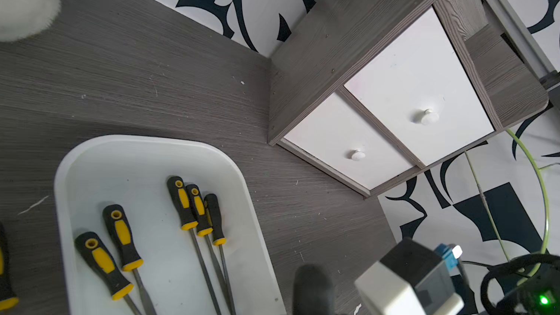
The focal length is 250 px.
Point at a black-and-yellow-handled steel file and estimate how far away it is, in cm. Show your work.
Position in the image: (92, 250)
Edges: (81, 234), (125, 295)
Span in the image = sqrt((125 - 81)**2 + (295 - 234)**2) = 75 px
Actual span ~ 6.2 cm
Depth = focal length * actual span / span in the image = 250 * 6.2 / 75 = 20.7 cm
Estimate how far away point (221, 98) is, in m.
0.431
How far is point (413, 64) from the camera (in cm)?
35.7
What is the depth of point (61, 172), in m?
0.180
